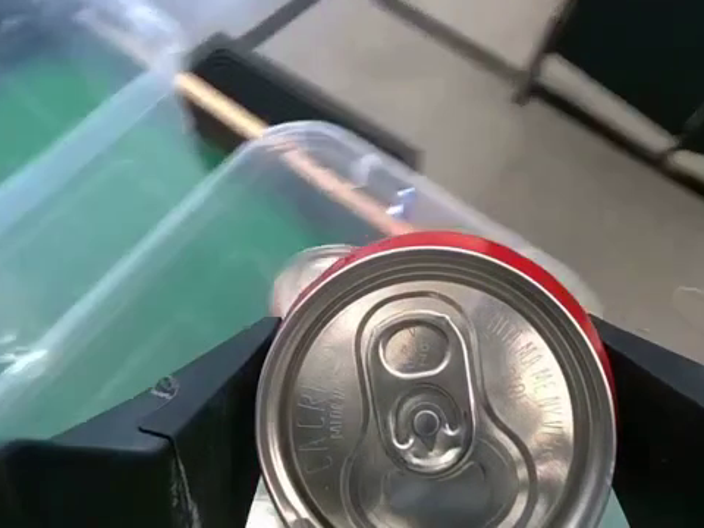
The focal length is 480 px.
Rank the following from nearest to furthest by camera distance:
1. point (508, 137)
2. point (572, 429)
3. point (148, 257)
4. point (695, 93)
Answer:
point (572, 429) < point (148, 257) < point (695, 93) < point (508, 137)

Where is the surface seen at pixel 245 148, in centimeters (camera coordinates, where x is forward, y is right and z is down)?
(25.6, -5.5, -6.1)

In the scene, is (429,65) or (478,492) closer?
(478,492)

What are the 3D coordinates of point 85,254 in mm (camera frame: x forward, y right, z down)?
(391, -208, -8)

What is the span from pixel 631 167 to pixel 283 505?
1700mm

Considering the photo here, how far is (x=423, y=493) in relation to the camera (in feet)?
0.249

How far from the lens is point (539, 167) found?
147.3 centimetres

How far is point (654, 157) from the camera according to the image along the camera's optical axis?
4.875 ft

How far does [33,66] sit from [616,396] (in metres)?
0.566

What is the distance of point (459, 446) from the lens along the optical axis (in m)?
0.076

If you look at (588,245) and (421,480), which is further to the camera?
(588,245)

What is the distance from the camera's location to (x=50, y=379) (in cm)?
22.0

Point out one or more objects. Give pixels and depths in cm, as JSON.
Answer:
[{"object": "red soda can", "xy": [436, 389], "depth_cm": 7.8}]

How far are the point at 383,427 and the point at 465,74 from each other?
175.7cm

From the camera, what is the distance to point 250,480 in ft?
0.283

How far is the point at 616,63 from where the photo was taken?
4.502 feet

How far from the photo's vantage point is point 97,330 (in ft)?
0.754

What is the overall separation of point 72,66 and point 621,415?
549 mm
